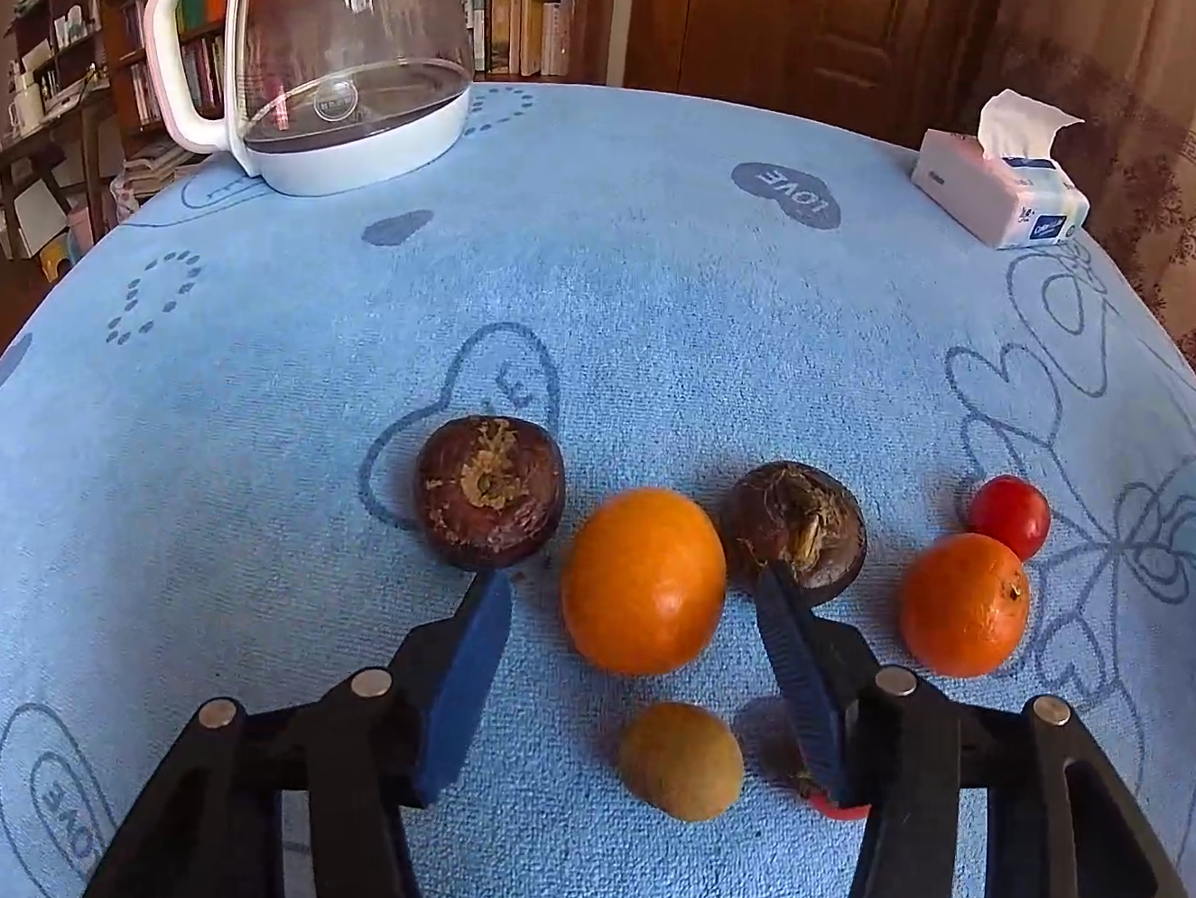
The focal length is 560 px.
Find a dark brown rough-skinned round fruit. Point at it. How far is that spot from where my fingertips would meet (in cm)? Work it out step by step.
Where the fingertips would meet: pixel (632, 576), depth ~ 13.1 cm
Dark brown rough-skinned round fruit: pixel (489, 489), depth ~ 13.3 cm
Forward = object depth - fingertip depth = 13.3 - 13.1 = 0.2 cm
Right of the fingertips ~ -3.5 cm
Down from the fingertips ~ -2.0 cm
Distance = sqrt(forward**2 + right**2 + down**2) = sqrt(0.2**2 + (-3.5)**2 + (-2.0)**2) = 4.0 cm
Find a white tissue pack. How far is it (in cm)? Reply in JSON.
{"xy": [1000, 188], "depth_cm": 27.2}
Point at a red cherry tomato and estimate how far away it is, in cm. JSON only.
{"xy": [1010, 516], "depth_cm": 14.2}
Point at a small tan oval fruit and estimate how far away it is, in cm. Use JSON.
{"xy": [681, 758], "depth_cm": 9.6}
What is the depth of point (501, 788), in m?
0.105
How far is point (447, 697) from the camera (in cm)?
7.5
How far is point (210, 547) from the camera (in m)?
0.127
